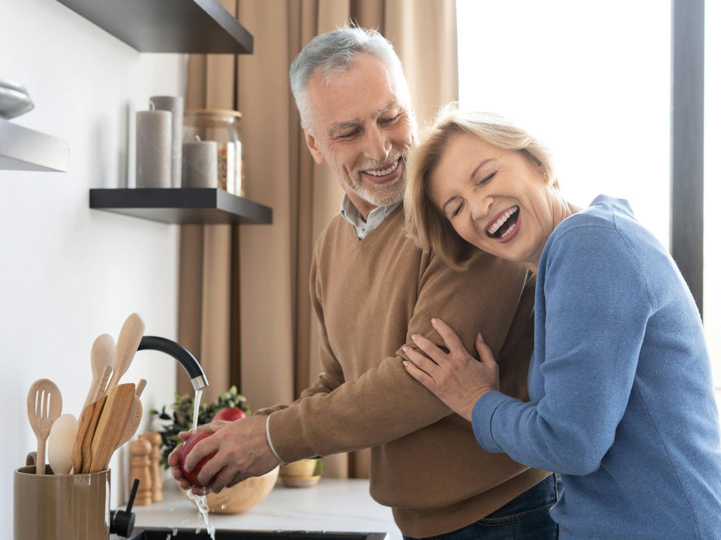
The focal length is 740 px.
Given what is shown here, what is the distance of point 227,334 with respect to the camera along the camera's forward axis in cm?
229

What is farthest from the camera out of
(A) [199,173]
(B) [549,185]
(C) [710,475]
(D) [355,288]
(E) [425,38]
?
(E) [425,38]

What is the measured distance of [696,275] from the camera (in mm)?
2309

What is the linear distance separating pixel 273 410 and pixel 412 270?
0.41 metres

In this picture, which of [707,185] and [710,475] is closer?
[710,475]

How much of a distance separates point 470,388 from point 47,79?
3.31ft

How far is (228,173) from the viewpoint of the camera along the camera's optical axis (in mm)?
2028

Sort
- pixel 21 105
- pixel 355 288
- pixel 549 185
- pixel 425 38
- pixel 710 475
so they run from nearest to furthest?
pixel 21 105 → pixel 710 475 → pixel 549 185 → pixel 355 288 → pixel 425 38

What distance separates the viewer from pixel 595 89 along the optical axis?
2341mm

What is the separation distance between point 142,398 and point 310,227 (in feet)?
2.43

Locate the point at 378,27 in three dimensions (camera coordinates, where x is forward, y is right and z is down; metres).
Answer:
(2.33, 0.06, -0.76)

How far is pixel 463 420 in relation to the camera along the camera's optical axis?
1.30 metres

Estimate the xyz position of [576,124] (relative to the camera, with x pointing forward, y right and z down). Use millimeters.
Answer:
(2340, 687, -463)

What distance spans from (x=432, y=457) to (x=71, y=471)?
1.90ft

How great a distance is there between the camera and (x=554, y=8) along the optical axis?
236cm

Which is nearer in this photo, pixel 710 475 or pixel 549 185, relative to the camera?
pixel 710 475

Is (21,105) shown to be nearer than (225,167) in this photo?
Yes

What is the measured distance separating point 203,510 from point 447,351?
61cm

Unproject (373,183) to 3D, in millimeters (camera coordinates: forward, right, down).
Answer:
(1405, 24, -163)

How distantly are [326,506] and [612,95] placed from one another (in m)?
1.53

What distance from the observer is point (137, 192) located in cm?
169

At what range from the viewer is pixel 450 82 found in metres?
2.28

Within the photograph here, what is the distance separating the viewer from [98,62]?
1698 millimetres
